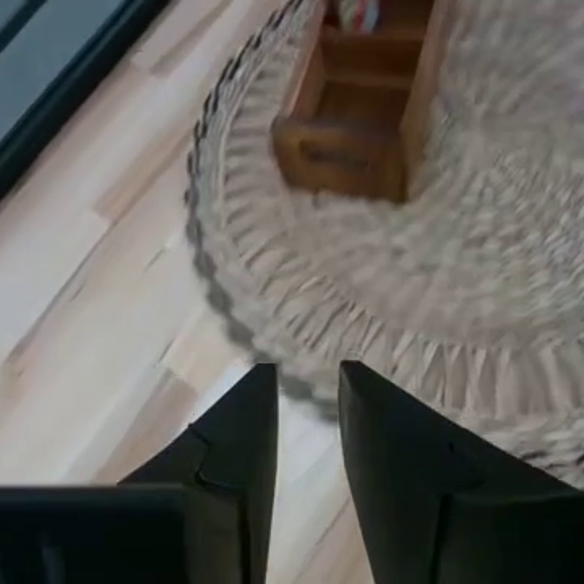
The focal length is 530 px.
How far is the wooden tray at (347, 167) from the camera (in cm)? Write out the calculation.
Actual size ≈ 7.8 cm
Opposite edges: (293, 77), (428, 105)
Size in the image = √((428 − 293)² + (105 − 77)²) = 138 px
Depth = focal length × actual size ÷ size in the image = 530 × 7.8 ÷ 138 = 30.0 cm
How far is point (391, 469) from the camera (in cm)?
7.3
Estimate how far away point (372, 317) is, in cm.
30.2
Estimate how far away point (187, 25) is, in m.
0.415
